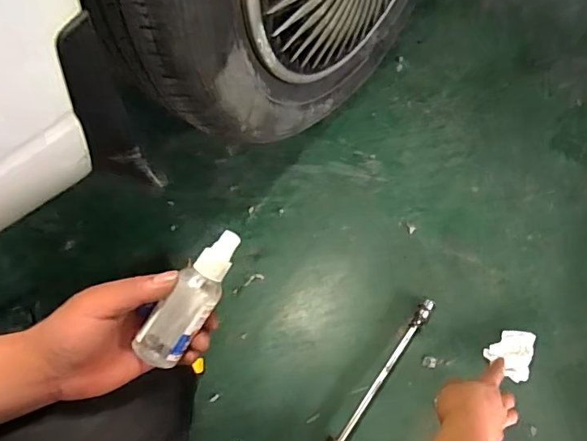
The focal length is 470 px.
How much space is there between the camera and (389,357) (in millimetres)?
694

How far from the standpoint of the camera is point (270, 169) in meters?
0.86

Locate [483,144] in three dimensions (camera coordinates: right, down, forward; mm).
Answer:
(342, -134, 831)

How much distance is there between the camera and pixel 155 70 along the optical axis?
531 mm

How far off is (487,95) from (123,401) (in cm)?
77.9

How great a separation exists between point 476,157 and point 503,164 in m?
0.05

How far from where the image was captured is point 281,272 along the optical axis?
30.81 inches

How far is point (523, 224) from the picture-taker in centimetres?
77.3

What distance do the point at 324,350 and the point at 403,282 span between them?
16.9cm

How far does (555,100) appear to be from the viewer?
0.85m

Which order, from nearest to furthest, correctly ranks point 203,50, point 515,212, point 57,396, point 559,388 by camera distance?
point 57,396 → point 203,50 → point 559,388 → point 515,212

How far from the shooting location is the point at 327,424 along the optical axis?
0.67m

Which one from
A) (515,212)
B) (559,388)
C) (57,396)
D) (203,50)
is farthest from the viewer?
(515,212)

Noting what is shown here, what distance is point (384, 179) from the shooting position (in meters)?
0.83

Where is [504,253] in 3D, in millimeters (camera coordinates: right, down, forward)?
(356, 55, 760)

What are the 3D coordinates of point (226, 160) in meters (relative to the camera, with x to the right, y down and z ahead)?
(-0.114, -0.101, 0.874)

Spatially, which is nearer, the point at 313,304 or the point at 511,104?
the point at 313,304

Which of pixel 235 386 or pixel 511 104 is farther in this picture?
pixel 511 104

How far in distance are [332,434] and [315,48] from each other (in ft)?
1.80

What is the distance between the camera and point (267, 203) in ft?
2.73

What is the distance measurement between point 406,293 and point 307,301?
16.1 centimetres

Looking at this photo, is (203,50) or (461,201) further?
(461,201)

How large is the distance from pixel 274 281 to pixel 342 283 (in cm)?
11.3
